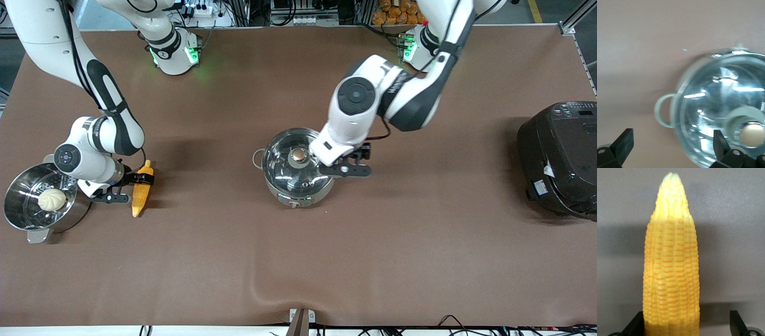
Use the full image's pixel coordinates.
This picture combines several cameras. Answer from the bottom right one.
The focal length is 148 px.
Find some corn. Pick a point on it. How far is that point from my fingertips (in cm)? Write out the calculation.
Where the fingertips would meet: at (688, 313), depth ≈ 16.4 cm
Corn: at (671, 263), depth ≈ 10.9 cm
Forward = object depth − fingertip depth = 10.9 − 16.4 = -5.5 cm
Right of the fingertips ≈ -0.9 cm
Down from the fingertips ≈ -5.7 cm
Total distance = √(forward² + right² + down²) = √((-5.5)² + (-0.9)² + (-5.7)²) = 8.0 cm
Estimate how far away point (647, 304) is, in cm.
11.7
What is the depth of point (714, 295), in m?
0.152
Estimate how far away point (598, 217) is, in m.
0.132
